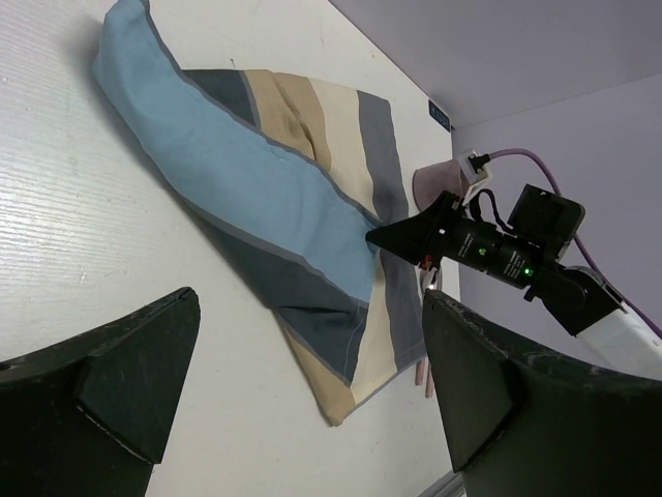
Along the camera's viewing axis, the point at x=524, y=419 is 7.3 centimeters out.
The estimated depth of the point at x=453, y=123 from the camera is 90.2 centimeters.
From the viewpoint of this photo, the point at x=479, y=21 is 58.7 centimeters away.
